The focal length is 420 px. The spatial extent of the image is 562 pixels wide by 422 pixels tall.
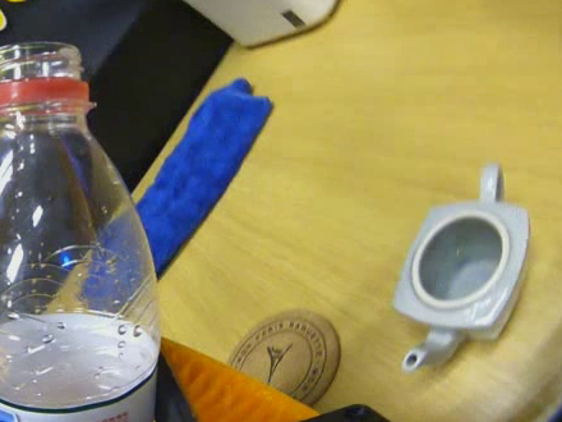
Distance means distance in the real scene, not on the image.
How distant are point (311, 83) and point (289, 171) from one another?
0.135 m

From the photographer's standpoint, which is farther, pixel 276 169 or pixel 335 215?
pixel 276 169

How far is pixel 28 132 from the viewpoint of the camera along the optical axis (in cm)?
8.2

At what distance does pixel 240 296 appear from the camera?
0.336 meters

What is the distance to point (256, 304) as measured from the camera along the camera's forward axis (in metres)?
0.317

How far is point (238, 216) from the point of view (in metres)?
0.411

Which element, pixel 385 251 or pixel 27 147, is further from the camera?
pixel 385 251

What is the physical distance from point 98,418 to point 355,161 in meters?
0.299

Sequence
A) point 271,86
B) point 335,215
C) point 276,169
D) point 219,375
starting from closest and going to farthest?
point 219,375, point 335,215, point 276,169, point 271,86

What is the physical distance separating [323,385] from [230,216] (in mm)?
234

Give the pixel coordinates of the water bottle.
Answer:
(55,281)

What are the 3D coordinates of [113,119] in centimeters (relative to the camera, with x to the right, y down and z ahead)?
(-24.4, -15.6, 55.4)

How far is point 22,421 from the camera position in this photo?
0.264 ft

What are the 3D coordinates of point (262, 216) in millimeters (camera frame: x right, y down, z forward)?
(-17, 6, 388)

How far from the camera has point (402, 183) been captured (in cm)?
29.8

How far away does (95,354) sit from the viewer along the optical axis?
9.1cm

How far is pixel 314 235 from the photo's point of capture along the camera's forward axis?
328mm

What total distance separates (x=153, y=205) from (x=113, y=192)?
1.350 feet
